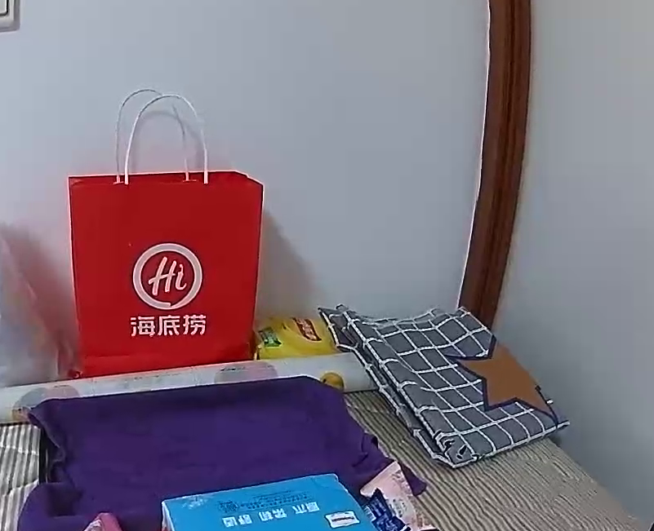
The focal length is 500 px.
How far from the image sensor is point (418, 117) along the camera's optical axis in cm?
80.0

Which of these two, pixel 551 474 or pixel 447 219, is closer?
pixel 551 474

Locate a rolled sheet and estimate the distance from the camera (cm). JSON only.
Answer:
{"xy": [113, 389], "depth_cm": 52.6}

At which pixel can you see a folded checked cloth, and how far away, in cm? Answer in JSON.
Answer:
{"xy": [438, 378], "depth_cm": 68.4}

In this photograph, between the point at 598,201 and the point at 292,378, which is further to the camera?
the point at 598,201

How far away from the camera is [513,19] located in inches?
30.41

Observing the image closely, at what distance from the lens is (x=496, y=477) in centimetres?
53.2

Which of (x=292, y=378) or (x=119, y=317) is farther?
(x=292, y=378)

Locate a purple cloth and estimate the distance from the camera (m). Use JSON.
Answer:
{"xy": [193, 442], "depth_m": 0.503}

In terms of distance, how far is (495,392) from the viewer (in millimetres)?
682

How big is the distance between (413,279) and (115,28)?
61.8cm

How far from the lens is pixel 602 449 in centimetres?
65.9

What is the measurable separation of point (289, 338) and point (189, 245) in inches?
8.52

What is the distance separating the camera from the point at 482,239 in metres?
0.889

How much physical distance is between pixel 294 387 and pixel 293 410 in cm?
3.1

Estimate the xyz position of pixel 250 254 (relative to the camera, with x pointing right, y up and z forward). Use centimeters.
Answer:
(-9.3, 1.4, 61.5)

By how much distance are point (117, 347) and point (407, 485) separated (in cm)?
38.4

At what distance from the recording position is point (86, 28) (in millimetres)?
549

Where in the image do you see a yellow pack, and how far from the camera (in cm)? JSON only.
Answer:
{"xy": [292, 332], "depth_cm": 73.7}

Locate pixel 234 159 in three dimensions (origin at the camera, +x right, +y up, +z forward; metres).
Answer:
(-0.122, 0.151, 0.690)

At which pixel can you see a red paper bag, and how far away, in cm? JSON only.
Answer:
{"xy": [166, 272], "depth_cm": 58.3}

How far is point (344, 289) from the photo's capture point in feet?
2.728
